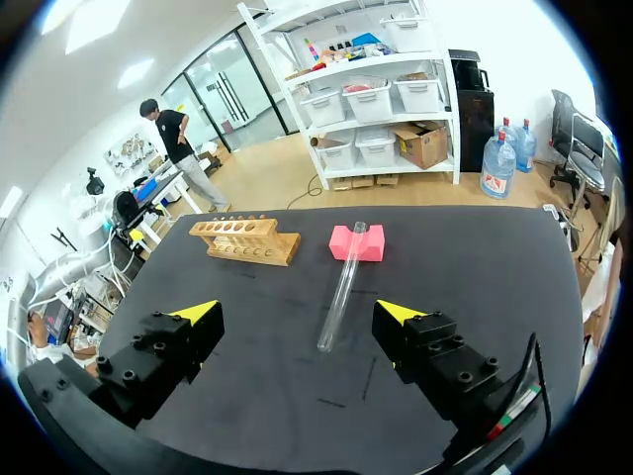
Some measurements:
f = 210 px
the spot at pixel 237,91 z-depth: 3.21 m
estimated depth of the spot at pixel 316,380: 0.22 m
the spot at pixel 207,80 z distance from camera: 3.17 m
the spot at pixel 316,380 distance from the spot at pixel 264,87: 3.83 m
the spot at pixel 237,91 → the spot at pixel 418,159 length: 3.56 m
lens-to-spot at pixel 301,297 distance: 0.32 m
